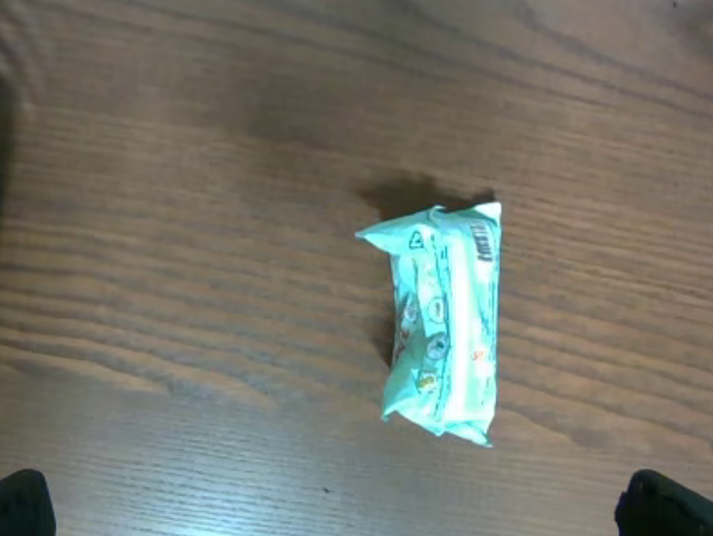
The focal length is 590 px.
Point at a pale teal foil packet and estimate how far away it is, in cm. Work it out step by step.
Location: (440, 243)
Endpoints: (428, 210), (428, 430)
Apparent span = 430 - 210 = 220 px
Actual span ≈ 10.6 cm
Depth = focal length * actual span / apparent span = 590 * 10.6 / 220 = 28.4 cm
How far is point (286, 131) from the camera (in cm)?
32.4
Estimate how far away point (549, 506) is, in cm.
32.0
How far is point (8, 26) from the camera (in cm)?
31.9
